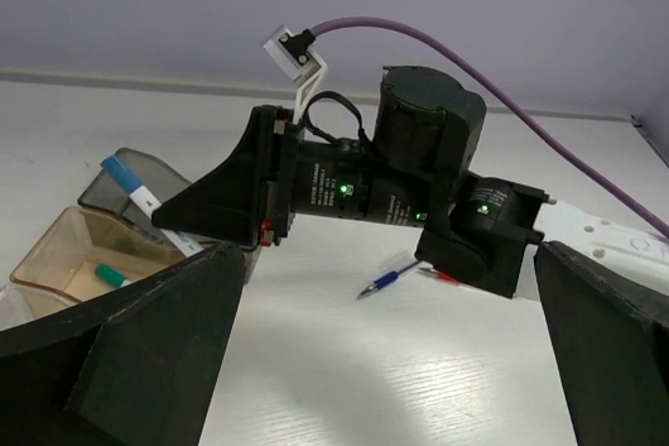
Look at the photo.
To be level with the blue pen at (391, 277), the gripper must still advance 19.2 cm.
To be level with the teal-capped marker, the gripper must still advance 14.6 cm.
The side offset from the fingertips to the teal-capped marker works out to 26.9 cm to the left.
